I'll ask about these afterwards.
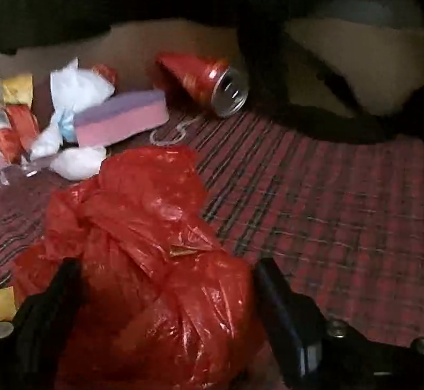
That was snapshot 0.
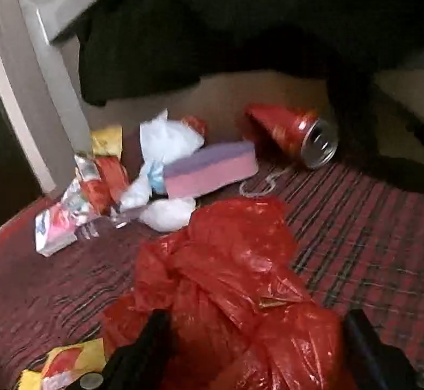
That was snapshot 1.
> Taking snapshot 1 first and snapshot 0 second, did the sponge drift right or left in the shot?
left
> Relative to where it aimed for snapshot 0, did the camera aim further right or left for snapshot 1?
left
